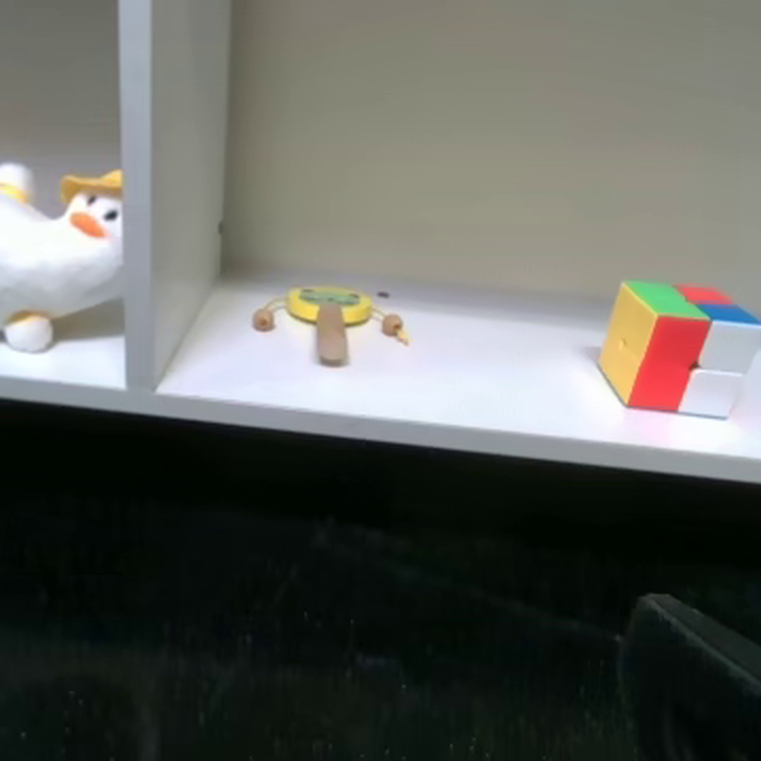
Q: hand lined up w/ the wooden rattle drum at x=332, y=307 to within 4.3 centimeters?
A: no
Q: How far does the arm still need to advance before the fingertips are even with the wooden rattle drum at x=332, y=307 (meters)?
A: Around 0.304 meters forward.
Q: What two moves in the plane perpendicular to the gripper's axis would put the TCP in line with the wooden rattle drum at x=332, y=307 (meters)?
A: Aligning the claw with the wooden rattle drum at x=332, y=307 in the end effector's frame takes 0.016 meters to the right and 0.076 meters down.
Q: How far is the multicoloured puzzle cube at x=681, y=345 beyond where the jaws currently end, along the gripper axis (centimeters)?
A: Roughly 22.2 centimeters.
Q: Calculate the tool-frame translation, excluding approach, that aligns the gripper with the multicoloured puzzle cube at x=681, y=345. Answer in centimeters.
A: It's 17.6 centimeters to the right and 6.1 centimeters down in the gripper's frame.
